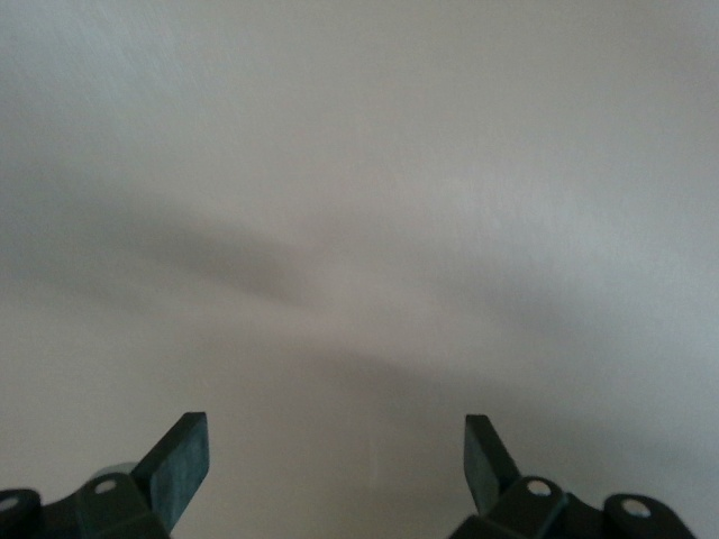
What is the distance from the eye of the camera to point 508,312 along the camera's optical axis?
27.8 cm

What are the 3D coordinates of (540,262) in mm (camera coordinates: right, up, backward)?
(111, 8, -271)

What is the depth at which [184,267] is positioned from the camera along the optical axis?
250 millimetres

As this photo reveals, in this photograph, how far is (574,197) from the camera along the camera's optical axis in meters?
0.262

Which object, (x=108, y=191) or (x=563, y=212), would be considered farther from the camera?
(x=563, y=212)

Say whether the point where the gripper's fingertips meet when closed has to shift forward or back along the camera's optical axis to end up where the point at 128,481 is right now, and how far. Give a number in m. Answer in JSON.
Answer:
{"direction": "back", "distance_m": 0.056}

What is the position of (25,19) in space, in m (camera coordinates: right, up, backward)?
(-0.164, 0.123, -0.210)

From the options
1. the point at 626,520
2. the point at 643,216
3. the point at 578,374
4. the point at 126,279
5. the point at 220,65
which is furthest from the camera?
the point at 578,374

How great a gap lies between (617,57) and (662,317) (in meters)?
0.168

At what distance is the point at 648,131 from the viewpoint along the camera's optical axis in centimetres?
25.6

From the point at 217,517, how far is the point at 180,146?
24.4 cm

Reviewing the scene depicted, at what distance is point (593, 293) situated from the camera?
0.280m

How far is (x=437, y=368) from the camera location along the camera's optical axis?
0.930 feet

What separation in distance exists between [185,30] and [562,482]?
378 mm

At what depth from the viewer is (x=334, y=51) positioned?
0.747 feet

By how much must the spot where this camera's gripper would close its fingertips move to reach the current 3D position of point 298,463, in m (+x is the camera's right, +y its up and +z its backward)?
(-0.033, -0.065, -0.127)

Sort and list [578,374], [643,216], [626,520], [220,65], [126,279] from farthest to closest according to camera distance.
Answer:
[578,374] > [643,216] > [126,279] > [220,65] > [626,520]

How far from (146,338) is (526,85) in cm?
26.4

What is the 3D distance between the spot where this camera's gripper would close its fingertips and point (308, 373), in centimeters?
11.3

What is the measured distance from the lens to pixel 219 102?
0.750 ft

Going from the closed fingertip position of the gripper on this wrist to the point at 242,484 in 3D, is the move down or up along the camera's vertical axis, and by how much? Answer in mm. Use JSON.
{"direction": "down", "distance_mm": 79}

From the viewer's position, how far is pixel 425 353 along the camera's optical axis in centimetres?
28.0

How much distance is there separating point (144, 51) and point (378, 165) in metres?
0.133

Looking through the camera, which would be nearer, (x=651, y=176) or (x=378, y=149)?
(x=378, y=149)

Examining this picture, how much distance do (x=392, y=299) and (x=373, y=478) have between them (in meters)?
0.132

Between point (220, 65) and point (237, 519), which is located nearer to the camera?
point (220, 65)

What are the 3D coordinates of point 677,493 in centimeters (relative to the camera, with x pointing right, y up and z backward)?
(24.3, -16.9, -33.3)
